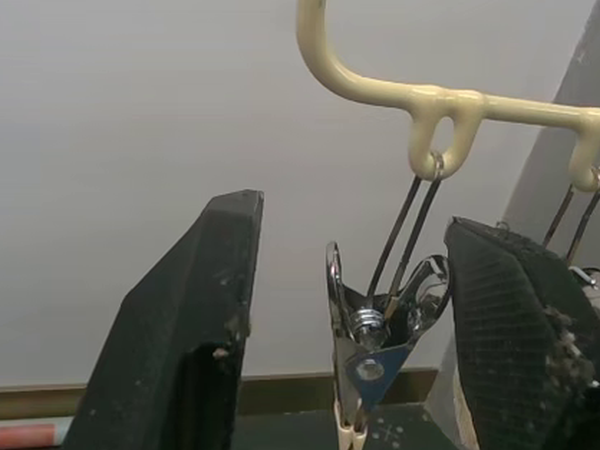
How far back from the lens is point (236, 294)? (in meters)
Depth: 0.070 m.

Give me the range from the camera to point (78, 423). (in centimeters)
6.4 cm.

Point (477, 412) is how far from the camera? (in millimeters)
Looks like 81 mm.

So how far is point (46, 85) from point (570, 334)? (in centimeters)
It comes to 65.4 cm.

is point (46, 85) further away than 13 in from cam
yes

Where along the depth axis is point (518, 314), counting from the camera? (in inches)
Approximately 2.9 in.

